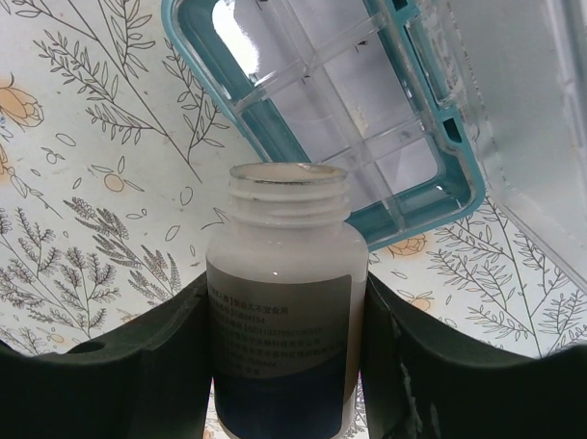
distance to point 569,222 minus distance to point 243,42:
-39 millimetres
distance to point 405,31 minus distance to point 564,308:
-76 millimetres
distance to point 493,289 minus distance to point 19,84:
35 millimetres
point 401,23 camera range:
108 millimetres
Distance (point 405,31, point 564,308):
160 millimetres
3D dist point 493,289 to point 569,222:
105 millimetres
